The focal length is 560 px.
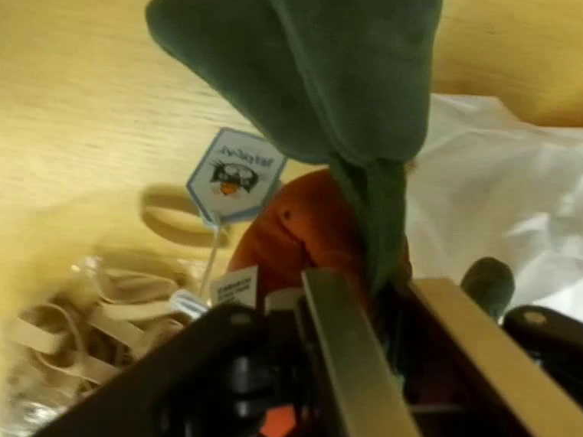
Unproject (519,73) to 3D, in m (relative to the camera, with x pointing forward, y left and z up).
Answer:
(0.282, -0.111, 0.071)

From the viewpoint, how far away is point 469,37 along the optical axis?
0.27 metres

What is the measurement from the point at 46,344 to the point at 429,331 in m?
0.25

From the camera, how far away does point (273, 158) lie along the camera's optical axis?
0.29 meters

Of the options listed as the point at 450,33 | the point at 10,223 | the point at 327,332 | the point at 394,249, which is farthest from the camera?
the point at 10,223

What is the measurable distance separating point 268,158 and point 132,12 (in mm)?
98

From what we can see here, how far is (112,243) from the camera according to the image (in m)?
0.32

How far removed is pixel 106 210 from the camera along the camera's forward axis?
0.31 meters

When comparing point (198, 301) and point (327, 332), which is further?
point (198, 301)

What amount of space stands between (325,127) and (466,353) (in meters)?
0.06

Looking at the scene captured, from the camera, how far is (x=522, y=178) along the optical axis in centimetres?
29.6

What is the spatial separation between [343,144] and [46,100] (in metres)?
0.19

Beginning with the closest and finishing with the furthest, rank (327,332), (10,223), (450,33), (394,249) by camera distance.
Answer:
(327,332) < (394,249) < (450,33) < (10,223)

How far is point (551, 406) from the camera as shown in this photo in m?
0.09

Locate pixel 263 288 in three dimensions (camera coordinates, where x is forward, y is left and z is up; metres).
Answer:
(0.145, 0.007, -0.018)

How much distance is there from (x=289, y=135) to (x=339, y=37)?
0.03m

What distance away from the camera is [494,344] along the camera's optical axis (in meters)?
0.11

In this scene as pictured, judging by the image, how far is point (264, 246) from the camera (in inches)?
5.87

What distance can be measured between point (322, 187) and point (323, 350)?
60 millimetres

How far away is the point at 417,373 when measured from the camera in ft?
0.44

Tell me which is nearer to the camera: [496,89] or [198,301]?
[496,89]

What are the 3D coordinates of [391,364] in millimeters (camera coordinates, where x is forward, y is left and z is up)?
(144, -25, -37)

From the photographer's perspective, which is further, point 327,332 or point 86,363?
point 86,363
